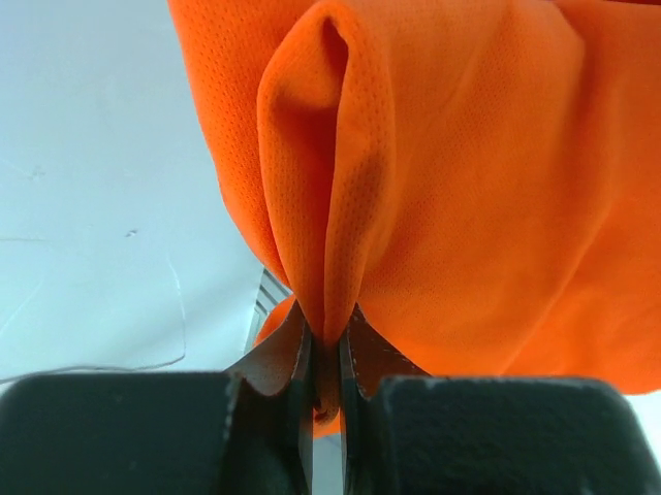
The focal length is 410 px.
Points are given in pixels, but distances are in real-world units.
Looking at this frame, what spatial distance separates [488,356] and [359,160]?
0.358ft

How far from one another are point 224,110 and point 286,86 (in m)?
0.015

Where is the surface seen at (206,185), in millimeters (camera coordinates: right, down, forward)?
(-111, -60, 353)

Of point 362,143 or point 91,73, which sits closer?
point 362,143

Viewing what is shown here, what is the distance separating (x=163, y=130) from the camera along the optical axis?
29.1 centimetres

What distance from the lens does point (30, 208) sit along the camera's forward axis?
26.2 centimetres

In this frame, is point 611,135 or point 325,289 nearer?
point 325,289

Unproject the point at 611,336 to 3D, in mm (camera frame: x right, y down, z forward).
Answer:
(133, 39, 191)

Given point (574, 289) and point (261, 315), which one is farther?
point (261, 315)

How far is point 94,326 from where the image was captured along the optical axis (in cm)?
37.2

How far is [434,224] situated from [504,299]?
0.163ft

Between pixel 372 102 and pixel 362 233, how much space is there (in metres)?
0.029

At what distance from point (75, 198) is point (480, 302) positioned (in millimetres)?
274

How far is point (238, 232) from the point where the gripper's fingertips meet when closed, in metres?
0.297

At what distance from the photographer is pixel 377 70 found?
82 mm

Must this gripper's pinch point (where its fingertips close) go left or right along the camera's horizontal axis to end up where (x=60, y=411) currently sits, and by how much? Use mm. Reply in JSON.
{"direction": "left", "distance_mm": 20}

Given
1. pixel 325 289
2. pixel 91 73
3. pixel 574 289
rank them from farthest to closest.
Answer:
1. pixel 91 73
2. pixel 574 289
3. pixel 325 289

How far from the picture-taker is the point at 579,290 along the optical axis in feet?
0.575

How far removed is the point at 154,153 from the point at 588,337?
29.8 cm

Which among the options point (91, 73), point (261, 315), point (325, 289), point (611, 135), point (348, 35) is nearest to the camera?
point (348, 35)

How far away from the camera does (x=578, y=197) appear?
0.493ft

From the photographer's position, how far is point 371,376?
74 millimetres

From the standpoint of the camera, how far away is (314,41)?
80mm

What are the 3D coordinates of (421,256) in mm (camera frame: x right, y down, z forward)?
(28, 1, 127)

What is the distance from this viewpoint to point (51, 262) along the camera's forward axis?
0.299 meters

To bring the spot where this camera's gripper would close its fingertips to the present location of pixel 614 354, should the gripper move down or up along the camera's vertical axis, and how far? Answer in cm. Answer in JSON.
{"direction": "down", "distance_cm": 3.2}

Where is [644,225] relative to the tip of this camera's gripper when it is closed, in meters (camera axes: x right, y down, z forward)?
(0.132, -0.029, 0.018)
